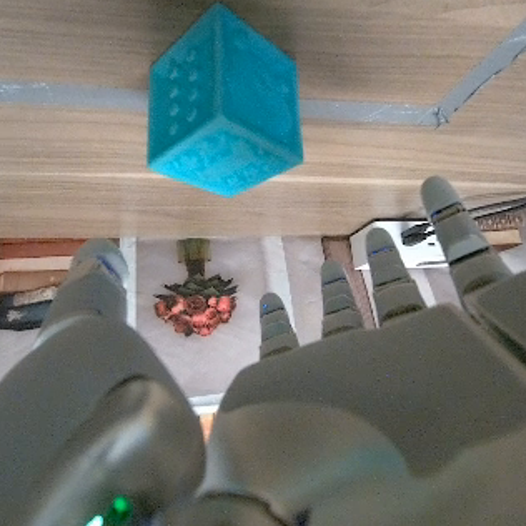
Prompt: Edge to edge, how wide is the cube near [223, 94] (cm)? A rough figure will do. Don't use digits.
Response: Seven centimetres

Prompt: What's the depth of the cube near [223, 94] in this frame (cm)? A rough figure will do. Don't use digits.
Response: Fifteen centimetres

